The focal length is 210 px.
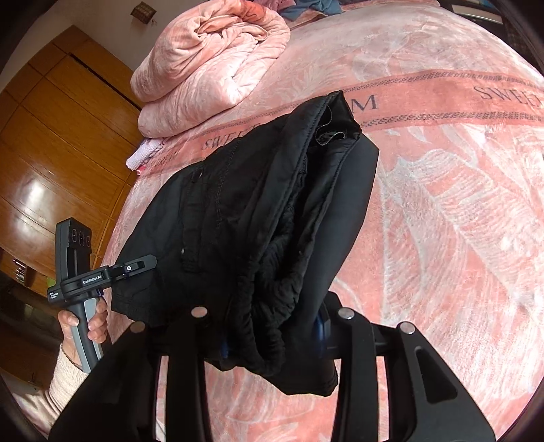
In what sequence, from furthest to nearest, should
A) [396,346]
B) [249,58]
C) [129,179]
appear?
1. [129,179]
2. [249,58]
3. [396,346]

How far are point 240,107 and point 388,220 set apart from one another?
489 millimetres

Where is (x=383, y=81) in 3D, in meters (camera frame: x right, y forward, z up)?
(0.179, 0.246, 0.231)

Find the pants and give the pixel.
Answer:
(245, 221)

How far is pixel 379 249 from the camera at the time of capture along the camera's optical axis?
16.6 cm

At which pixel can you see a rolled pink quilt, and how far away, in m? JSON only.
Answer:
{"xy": [211, 61], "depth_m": 0.473}

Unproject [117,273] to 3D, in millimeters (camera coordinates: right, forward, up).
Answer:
(-183, 189, -58)

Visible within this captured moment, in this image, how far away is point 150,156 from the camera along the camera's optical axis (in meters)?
0.857

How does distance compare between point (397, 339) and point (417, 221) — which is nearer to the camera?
point (397, 339)

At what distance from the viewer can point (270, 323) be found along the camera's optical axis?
9.1 centimetres

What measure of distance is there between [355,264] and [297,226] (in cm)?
9.8

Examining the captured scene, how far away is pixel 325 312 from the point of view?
8.3 cm

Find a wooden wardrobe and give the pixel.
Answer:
[51,135]

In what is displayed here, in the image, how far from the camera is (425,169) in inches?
6.45

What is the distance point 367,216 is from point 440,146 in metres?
0.121

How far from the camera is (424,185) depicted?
16.0 cm

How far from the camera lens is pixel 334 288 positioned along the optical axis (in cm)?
17.5

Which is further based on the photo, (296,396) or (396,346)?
(296,396)

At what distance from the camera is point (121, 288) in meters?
0.209

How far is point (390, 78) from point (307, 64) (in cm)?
26.4
